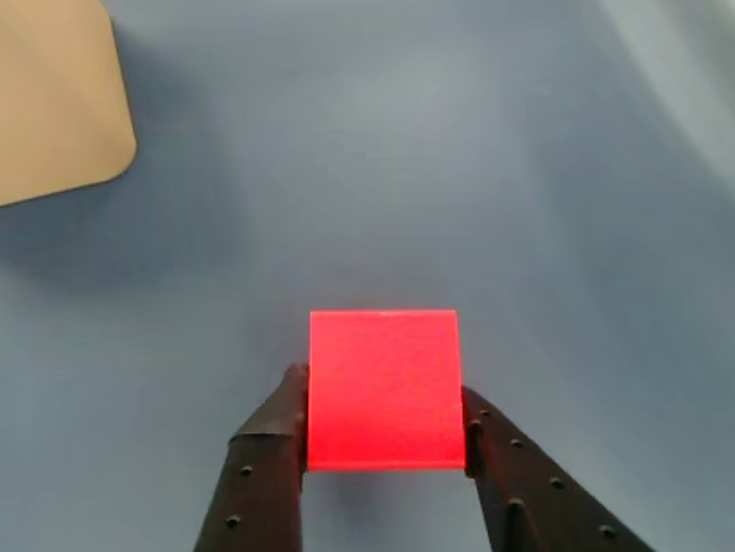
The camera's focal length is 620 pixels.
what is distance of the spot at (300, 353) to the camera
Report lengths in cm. 17.3 cm.
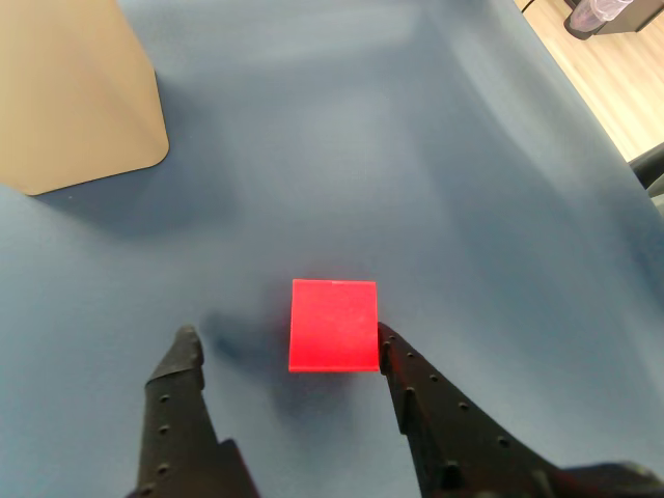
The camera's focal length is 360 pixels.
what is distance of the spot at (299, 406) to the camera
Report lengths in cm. 16.0 cm.
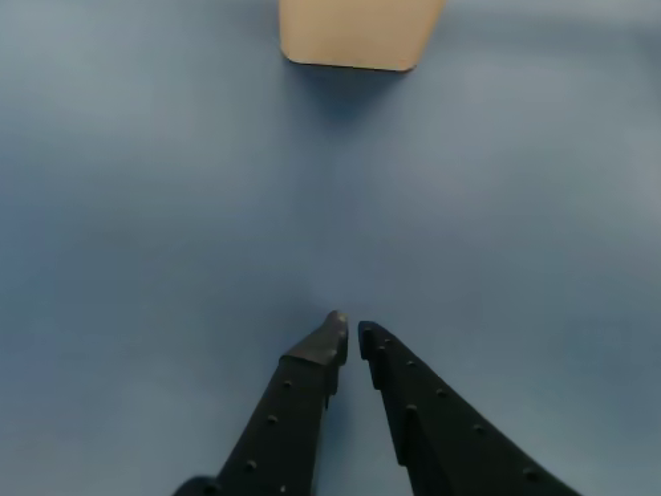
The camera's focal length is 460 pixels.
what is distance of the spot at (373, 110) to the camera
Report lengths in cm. 19.6 cm.
